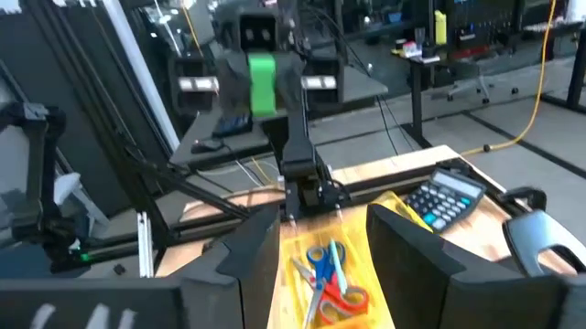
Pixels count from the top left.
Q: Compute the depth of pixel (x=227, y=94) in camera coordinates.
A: Approximately 0.297 m
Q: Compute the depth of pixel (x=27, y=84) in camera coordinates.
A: Approximately 2.244 m
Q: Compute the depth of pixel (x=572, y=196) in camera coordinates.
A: Approximately 1.703 m
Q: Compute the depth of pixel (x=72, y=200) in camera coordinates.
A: Approximately 1.477 m
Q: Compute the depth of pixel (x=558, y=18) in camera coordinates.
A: Approximately 2.161 m
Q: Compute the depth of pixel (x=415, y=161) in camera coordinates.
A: Approximately 0.787 m
